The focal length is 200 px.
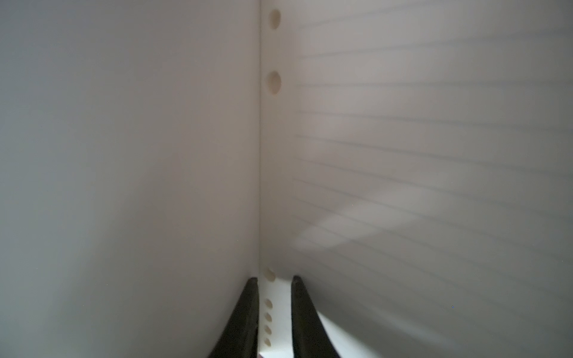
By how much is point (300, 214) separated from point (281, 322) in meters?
0.065

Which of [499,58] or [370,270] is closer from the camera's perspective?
[499,58]

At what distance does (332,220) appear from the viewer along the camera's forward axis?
0.241 ft

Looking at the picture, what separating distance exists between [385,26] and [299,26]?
26 mm

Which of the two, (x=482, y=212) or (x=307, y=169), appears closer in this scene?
(x=482, y=212)

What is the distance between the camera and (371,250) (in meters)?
0.067

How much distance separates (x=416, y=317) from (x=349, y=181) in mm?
45

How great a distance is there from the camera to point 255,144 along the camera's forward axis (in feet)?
0.291

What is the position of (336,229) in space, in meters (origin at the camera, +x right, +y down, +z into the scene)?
(0.021, 0.018, 0.073)

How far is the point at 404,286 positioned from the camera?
0.063 meters

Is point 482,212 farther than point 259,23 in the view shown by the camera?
No

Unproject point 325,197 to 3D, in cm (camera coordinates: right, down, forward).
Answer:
(1.7, 0.7, 7.3)

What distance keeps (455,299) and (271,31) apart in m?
0.096

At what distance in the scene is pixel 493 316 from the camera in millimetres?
51

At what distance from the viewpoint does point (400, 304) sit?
0.214ft

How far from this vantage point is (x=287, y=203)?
8.7 cm

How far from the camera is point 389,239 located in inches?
2.45

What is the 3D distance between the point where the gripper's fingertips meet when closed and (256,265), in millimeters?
19

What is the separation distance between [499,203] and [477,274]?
1.8 cm

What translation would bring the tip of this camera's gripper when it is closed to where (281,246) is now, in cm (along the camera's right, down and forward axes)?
(0.0, -2.0, 0.0)

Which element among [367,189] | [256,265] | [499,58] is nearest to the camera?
[499,58]

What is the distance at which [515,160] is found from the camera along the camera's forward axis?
0.042m

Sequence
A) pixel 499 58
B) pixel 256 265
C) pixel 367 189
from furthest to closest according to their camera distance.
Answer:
1. pixel 256 265
2. pixel 367 189
3. pixel 499 58

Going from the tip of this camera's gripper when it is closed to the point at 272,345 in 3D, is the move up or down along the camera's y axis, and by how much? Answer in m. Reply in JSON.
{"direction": "down", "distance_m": 0.043}

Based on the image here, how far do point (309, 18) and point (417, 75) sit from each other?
0.114 ft

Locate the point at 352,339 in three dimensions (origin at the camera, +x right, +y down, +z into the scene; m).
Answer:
(0.030, 0.062, 0.081)
